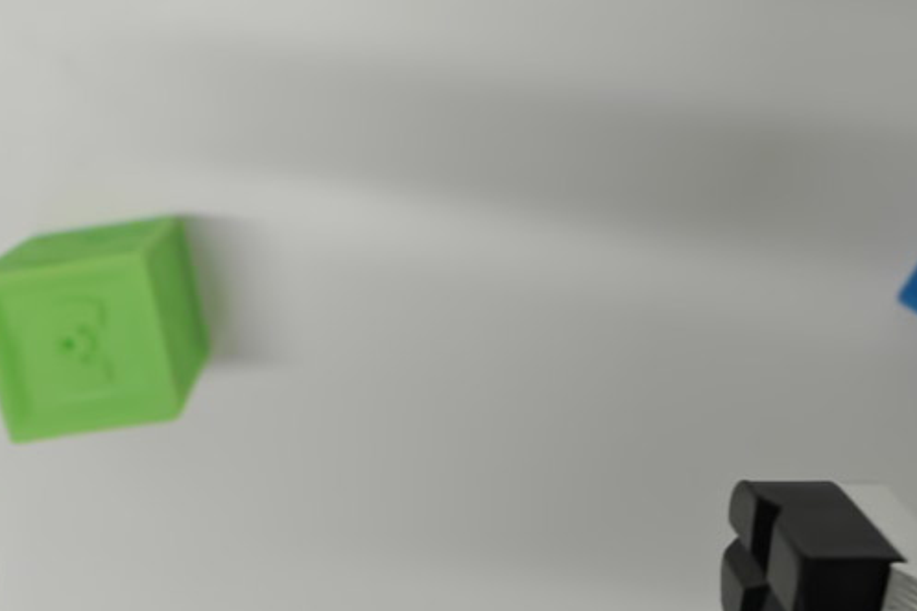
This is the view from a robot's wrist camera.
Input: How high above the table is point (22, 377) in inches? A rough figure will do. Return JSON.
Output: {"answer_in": 2}
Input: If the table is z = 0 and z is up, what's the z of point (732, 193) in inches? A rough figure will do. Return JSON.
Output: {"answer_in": 0}
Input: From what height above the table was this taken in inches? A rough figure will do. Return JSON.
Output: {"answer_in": 13}
